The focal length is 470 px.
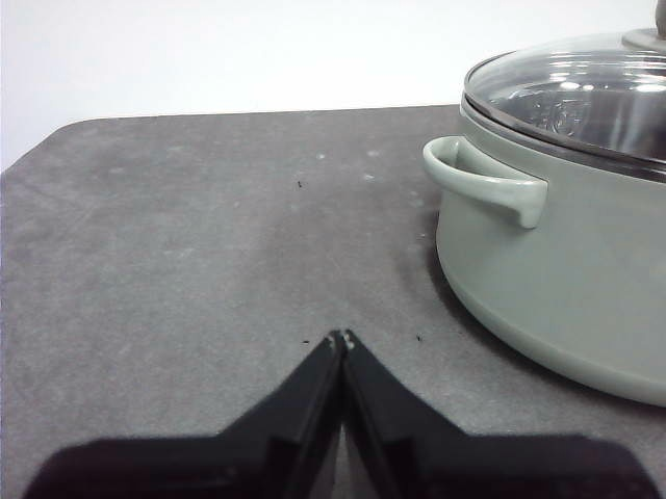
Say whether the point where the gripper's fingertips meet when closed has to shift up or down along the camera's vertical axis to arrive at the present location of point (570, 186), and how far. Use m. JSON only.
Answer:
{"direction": "up", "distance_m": 0.055}

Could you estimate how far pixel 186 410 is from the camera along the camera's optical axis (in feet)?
0.860

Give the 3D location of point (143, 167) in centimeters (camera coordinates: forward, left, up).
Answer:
(55.8, 23.2, 9.7)

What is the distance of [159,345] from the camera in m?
0.305

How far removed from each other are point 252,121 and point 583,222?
0.584 metres

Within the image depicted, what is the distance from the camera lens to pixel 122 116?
742mm

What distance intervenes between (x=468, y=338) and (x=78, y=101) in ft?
2.234

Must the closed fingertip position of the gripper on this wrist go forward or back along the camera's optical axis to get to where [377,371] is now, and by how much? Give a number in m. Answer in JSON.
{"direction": "back", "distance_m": 0.029}

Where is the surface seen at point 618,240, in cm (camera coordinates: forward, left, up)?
(20.5, -12.0, 0.4)

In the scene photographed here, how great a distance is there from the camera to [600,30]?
0.740m

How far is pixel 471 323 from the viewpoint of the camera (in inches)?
12.50

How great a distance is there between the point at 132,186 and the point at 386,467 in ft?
1.670

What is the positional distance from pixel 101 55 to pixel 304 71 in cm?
29.2

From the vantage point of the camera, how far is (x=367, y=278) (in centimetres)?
36.3

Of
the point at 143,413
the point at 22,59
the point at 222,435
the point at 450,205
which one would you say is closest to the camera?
the point at 222,435

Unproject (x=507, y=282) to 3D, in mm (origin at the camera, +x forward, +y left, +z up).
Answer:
(256, -90, -17)

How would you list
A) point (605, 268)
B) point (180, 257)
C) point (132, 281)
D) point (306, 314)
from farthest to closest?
point (180, 257), point (132, 281), point (306, 314), point (605, 268)

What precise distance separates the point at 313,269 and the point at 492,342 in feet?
0.476

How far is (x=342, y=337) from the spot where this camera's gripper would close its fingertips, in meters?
0.008

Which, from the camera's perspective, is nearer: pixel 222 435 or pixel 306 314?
pixel 222 435

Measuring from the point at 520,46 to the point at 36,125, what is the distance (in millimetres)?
750

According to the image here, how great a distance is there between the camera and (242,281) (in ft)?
1.190

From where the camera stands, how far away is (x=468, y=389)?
27.1cm

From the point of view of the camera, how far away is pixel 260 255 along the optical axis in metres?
0.393

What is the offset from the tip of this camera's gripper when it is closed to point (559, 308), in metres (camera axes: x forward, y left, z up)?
(0.104, -0.109, -0.002)

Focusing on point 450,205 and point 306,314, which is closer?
point 450,205

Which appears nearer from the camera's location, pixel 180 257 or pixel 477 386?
pixel 477 386
